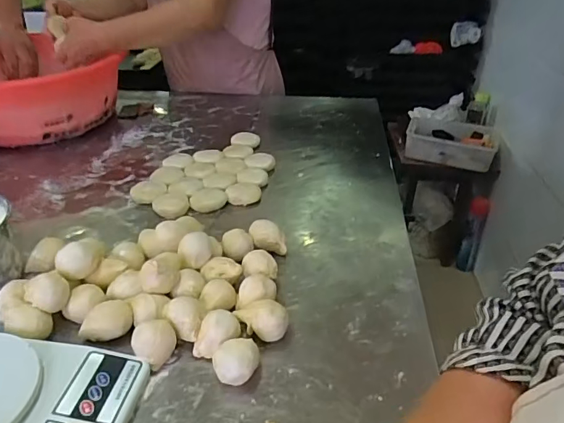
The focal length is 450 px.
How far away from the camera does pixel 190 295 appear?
0.514 metres

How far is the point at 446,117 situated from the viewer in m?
1.633

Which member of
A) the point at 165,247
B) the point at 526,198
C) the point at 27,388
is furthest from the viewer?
the point at 526,198

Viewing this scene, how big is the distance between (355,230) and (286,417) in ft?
1.019

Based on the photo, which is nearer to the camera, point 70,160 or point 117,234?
point 117,234

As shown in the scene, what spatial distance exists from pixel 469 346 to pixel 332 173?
1.615 feet

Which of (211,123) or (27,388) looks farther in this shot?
(211,123)

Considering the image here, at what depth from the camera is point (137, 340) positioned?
46.0 centimetres

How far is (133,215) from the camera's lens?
698 millimetres

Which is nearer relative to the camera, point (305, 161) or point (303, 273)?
point (303, 273)

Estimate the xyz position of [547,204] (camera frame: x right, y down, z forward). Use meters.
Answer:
(0.883, -0.024, 1.511)

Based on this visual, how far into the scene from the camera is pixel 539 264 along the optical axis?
360 mm

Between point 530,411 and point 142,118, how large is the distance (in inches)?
38.34

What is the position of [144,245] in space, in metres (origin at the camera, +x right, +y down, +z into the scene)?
(-0.175, 0.044, 0.580)

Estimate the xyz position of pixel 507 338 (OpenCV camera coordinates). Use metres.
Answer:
(0.161, 0.091, 0.324)

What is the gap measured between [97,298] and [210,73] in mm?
717

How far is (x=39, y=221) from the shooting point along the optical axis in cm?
69.2

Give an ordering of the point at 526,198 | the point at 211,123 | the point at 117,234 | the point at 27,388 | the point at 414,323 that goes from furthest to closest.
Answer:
the point at 526,198 → the point at 211,123 → the point at 117,234 → the point at 414,323 → the point at 27,388

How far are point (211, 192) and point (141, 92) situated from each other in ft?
1.988

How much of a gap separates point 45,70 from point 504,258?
156.5 cm

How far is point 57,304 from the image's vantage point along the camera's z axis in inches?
19.36

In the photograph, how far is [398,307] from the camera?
52.9 cm

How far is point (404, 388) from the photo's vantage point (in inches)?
17.14
